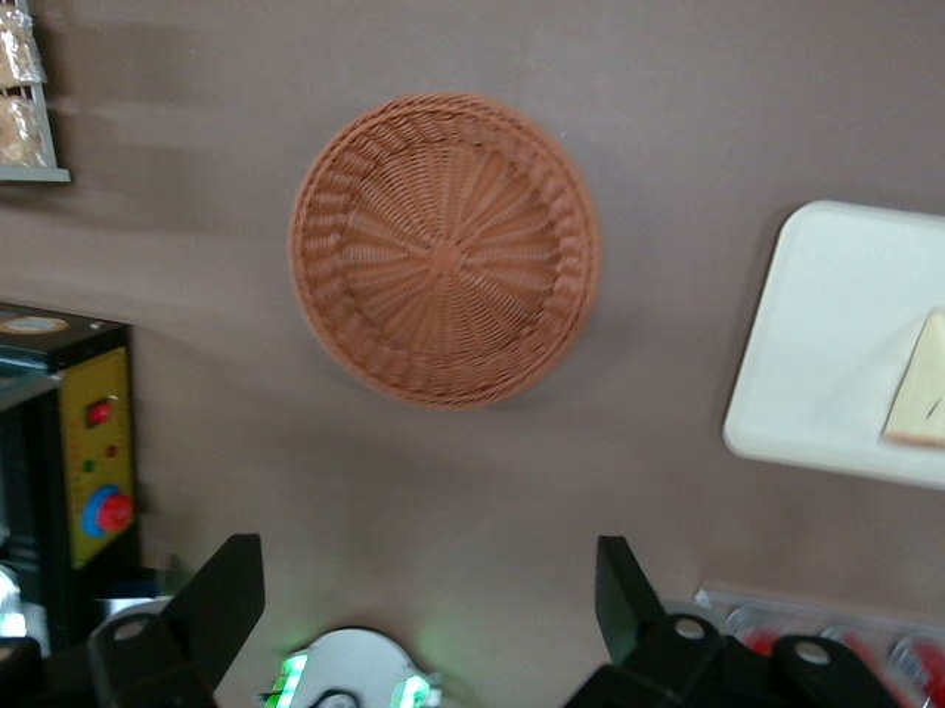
end effector tip to the basket at x=443, y=250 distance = 44.4 centimetres.
